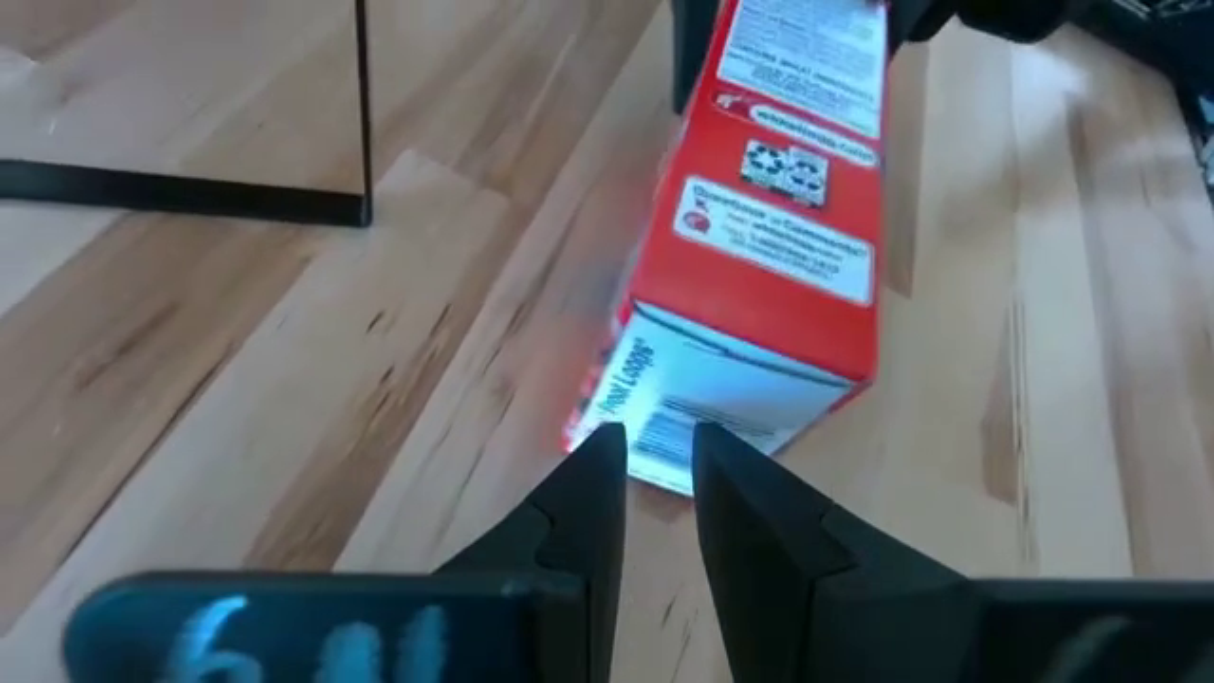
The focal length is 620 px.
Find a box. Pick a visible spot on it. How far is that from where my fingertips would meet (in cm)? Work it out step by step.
Where the fingertips would meet: pixel (668, 454), depth ≈ 11.0 cm
Box: pixel (740, 350), depth ≈ 9.8 cm
Forward = object depth - fingertip depth = 9.8 - 11.0 = -1.2 cm
Right of the fingertips ≈ 1.0 cm
Down from the fingertips ≈ -1.9 cm
Straight-line distance = √(forward² + right² + down²) = √((-1.2)² + 1.0² + (-1.9)²) = 2.5 cm
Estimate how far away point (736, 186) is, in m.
0.110
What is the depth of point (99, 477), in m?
0.121
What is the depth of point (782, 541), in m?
0.066
